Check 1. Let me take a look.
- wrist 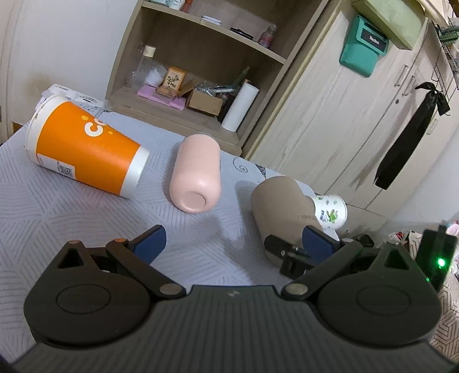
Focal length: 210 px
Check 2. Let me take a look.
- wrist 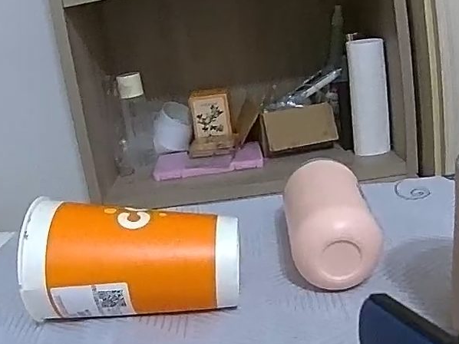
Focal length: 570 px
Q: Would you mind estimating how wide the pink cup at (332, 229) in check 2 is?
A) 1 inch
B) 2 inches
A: B
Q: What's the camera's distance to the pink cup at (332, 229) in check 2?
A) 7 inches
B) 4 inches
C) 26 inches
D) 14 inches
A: D
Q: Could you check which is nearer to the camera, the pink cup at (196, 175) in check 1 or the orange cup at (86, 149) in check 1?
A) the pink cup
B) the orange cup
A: B
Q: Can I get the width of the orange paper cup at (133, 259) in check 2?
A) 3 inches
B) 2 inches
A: A
